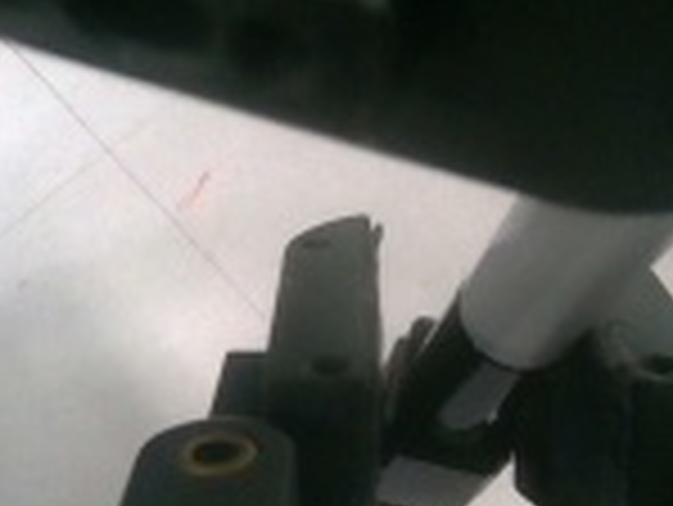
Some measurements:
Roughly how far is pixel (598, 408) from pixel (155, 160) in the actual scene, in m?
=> 0.200 m.
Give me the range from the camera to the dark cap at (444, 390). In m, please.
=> 0.112 m.
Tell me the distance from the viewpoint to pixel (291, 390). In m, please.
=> 0.096 m.
